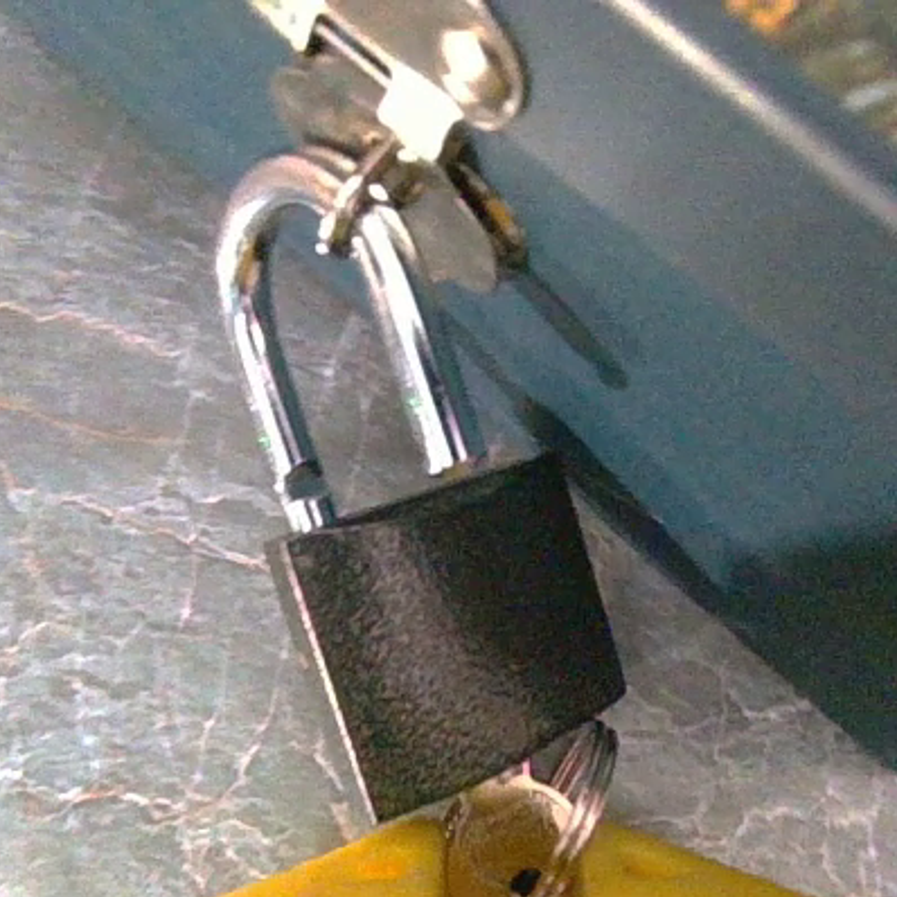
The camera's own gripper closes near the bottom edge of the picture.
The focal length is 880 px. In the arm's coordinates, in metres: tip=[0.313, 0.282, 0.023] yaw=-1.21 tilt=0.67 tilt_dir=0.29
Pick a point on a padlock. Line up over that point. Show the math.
Padlock: at (449, 634)
Spot straight below the gripper: (517, 864)
Offset right in the picture ≈ -0.007 m
Offset up in the picture ≈ 0.022 m
Picture right, in the arm's axes = (cos(yaw), sin(yaw)) = (cos(-1.21), sin(-1.21)) = (0.353, -0.936)
Picture up, in the arm's axes = (-sin(yaw), cos(yaw)) = (0.936, 0.353)
Move = offset right * picture right + offset up * picture up = -0.007 * (0.353, -0.936) + 0.022 * (0.936, 0.353) = (0.018, 0.014) m
Goal = tip + move = (0.313, 0.282) + (0.018, 0.014) = (0.331, 0.296) m
Length of the move = sqrt(0.018^2 + 0.014^2) = 0.023 m
Lined up already (within 0.02 m)? 0.023 >= 0.02, so no
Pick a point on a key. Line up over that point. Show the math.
Key: at (505, 857)
Spot straight below the gripper: (517, 864)
Offset right in the picture ≈ -0.002 m
Offset up in the picture ≈ 0.002 m
Picture right, in the arm's axes = (cos(yaw), sin(yaw)) = (cos(-1.21), sin(-1.21)) = (0.353, -0.936)
Picture up, in the arm's axes = (-sin(yaw), cos(yaw)) = (0.936, 0.353)
Move = offset right * picture right + offset up * picture up = -0.002 * (0.353, -0.936) + 0.002 * (0.936, 0.353) = (0.001, 0.003) m
Goal = tip + move = (0.313, 0.282) + (0.001, 0.003) = (0.314, 0.285) m
Length of the move = sqrt(0.001^2 + 0.003^2) = 0.003 m
Lined up already (within 0.02 m)? 0.003 < 0.02, so yes
